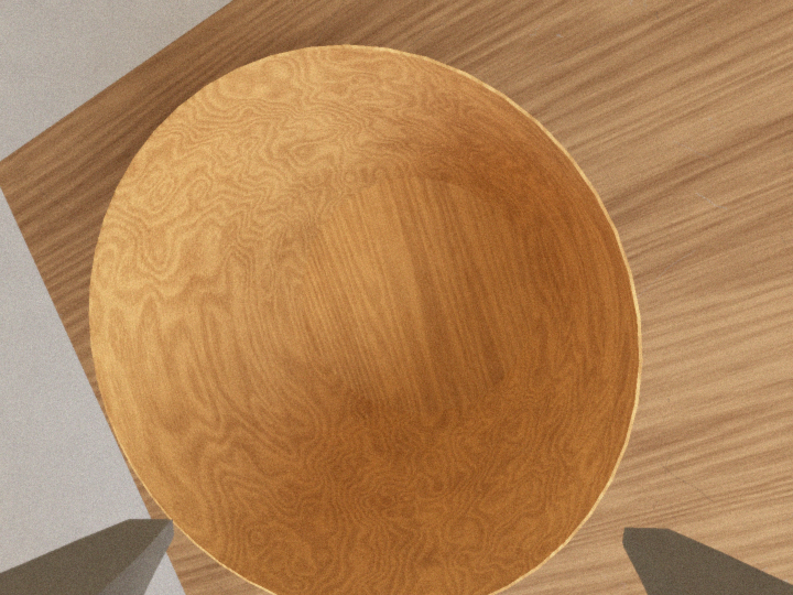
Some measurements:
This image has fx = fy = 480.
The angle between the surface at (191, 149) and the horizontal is 88 degrees.
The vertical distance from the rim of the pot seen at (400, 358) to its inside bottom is 16.2cm.
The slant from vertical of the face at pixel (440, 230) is 90 degrees.
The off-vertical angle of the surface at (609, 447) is 0 degrees.
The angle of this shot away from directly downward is 16 degrees.
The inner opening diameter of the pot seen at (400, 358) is 23.4cm.
